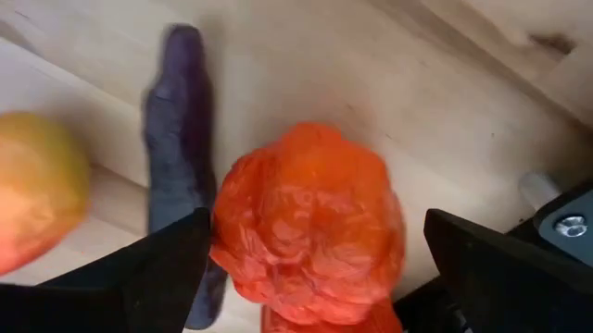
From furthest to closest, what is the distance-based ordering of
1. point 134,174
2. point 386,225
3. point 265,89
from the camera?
1. point 134,174
2. point 265,89
3. point 386,225

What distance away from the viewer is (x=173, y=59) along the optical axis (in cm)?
10.1

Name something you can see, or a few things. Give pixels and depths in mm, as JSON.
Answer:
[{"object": "orange-red pepper", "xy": [310, 222], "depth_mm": 91}, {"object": "dark aubergine", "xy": [181, 149], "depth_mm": 117}]

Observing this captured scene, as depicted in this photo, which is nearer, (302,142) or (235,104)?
(302,142)

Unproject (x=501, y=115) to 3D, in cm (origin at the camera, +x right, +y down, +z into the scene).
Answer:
(7.7, -2.0, 11.0)

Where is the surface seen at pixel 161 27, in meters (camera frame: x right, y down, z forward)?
(-0.049, -0.053, 0.110)

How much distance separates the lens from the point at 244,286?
0.344 ft

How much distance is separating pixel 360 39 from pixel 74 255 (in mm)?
231

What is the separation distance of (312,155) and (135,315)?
0.062m

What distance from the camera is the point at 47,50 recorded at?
0.397 ft

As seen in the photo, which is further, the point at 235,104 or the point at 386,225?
the point at 235,104

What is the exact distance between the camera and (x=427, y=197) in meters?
0.136

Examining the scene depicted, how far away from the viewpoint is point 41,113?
0.461ft

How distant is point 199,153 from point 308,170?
5.4cm

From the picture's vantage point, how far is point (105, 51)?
118 millimetres

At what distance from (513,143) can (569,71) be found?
0.094 ft

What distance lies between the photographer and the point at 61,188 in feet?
0.386

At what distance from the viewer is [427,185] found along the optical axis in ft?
0.434
